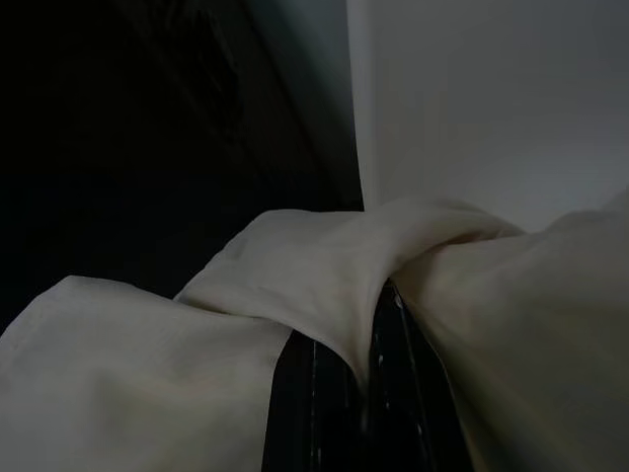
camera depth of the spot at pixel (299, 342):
0.084 metres.
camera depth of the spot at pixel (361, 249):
0.103 metres.
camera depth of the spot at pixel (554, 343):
0.089 metres.
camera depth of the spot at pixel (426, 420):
0.065 metres.
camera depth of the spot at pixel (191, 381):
0.098 metres.
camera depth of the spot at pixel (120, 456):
0.093 metres.
